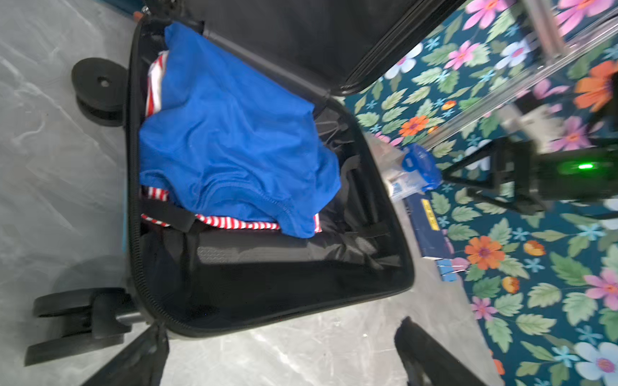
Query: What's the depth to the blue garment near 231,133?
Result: Depth: 28.7 cm.
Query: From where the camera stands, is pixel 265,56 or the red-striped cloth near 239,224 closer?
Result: Going with the red-striped cloth near 239,224.
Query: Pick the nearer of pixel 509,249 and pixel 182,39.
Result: Pixel 182,39 is closest.
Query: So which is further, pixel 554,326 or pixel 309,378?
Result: Farther: pixel 554,326
